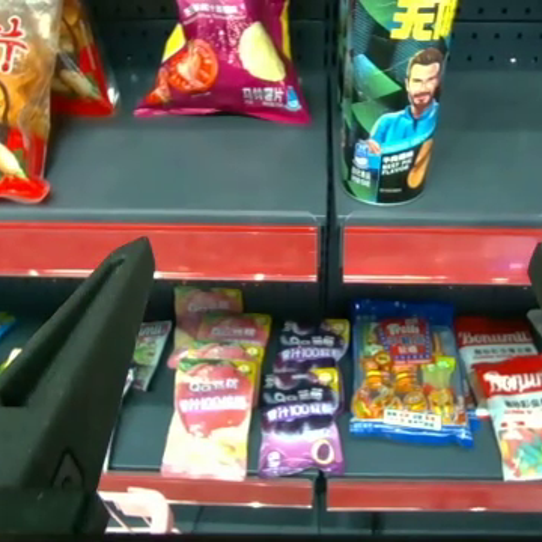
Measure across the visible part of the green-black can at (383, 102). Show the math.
True size ≈ 6.4 cm
Edges: (342, 102), (438, 102)
Size in pixels = 438 − 342 = 96 px
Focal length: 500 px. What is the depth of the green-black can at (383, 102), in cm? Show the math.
Distance = focal length × true size / size in pixels = 500 × 6.4 / 96 = 33.3 cm
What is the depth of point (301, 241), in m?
0.351
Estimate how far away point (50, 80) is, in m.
0.422
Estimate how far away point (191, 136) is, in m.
0.453
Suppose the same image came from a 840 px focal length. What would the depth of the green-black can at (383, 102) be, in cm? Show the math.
Distance = focal length × true size / size in pixels = 840 × 6.4 / 96 = 56.0 cm
